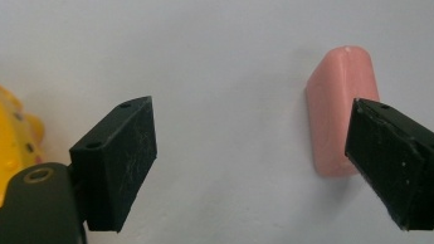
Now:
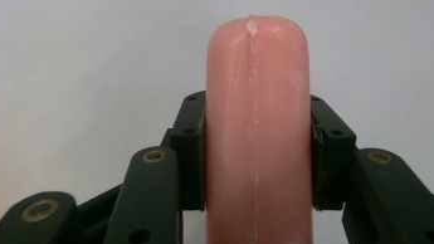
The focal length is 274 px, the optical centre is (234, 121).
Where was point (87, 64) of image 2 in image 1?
[158, 61]
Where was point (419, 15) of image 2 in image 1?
[422, 31]
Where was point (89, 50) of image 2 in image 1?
[160, 51]
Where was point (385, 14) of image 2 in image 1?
[394, 29]
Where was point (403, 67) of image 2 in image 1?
[411, 70]
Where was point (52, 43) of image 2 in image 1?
[131, 45]
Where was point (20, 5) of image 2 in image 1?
[108, 17]
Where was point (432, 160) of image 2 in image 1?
out of view
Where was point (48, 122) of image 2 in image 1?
hidden
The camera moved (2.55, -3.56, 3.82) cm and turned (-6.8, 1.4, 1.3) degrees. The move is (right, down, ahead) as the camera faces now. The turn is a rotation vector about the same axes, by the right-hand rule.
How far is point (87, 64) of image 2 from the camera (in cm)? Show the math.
In image 1: (158, 61)
Lens distortion: small
Corrected for the turn = (158, 61) rotated by (6.8, -1.4, -1.3) degrees = (146, 27)
Shift in x = 146 − 87 = 59 px
Pixels from centre = 146 − 234 = -88 px
Depth = (focal length × move right − pixels from centre × move ahead) / shift = (274 × 2.55 − (-88) × 3.82) / 59 = (698.7 − (-336.16)) / 59 = 1034.86 / 59 = 17.5 cm
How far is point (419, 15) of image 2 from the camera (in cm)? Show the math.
In image 1: (422, 31)
Lens distortion: small
Corrected for the turn = (422, 31) rotated by (6.8, -1.4, -1.3) degrees = (419, -9)
Shift in y = -9 − 15 = -24 px
Pixels from centre = -9 − 121 = -130 px
Depth = (focal length × move down − pixels from centre × move ahead) / shift = (274 × (-3.56) − (-130) × 3.82) / (-24) = (-975.44 − (-496.6)) / (-24) = -478.84 / (-24) = 20.0 cm
